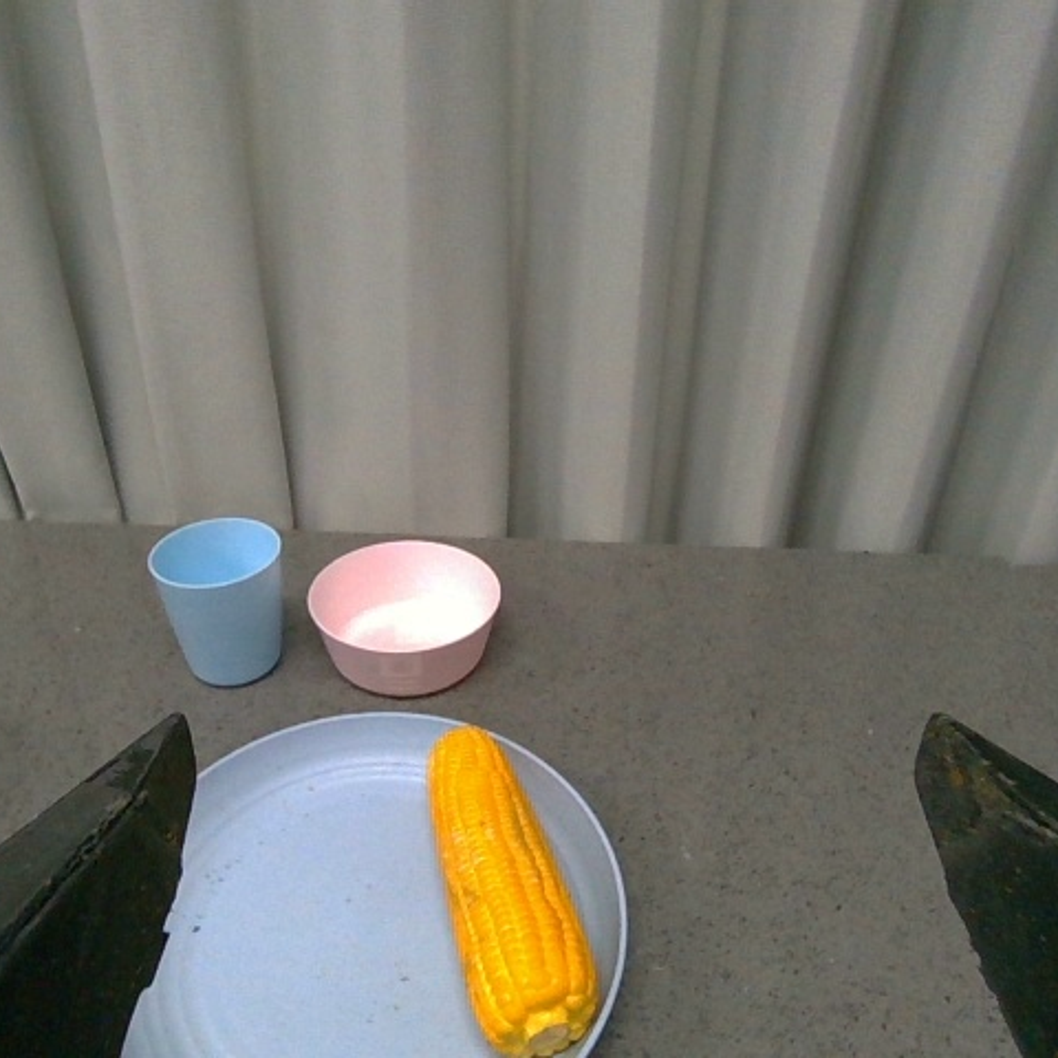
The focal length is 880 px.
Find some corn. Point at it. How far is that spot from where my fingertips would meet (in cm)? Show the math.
Where the fingertips would meet: at (535, 736), depth ≈ 10.0 cm
Corn: at (525, 957), depth ≈ 33.0 cm
Ahead = object depth - fingertip depth = 33.0 - 10.0 = 23.0 cm
Right of the fingertips ≈ 1.5 cm
Down from the fingertips ≈ 13.6 cm
Total distance = sqrt(ahead^2 + right^2 + down^2) = sqrt(23.0^2 + 1.5^2 + 13.6^2) = 26.8 cm
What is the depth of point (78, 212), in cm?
60.3
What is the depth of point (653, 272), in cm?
58.7
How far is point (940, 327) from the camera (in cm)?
58.9
